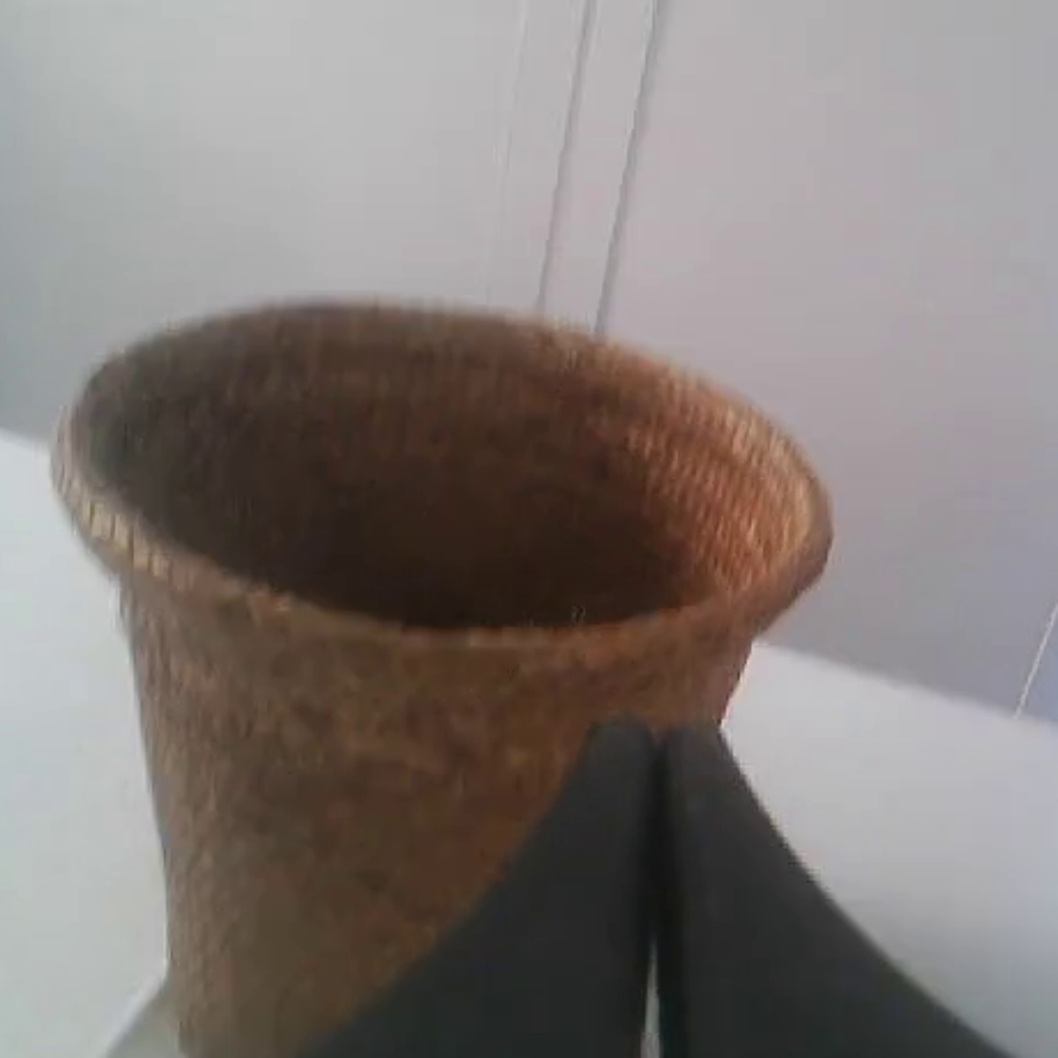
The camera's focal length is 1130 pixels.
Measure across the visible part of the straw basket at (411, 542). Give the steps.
Actual span ~ 22.6 cm
Edge pixels: (141, 716), (820, 564)
Span in the image = sqrt((820 - 141)**2 + (716 - 564)**2) = 696 px
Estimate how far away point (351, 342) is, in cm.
49.1
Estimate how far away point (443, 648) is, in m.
0.30
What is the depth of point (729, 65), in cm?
97.8
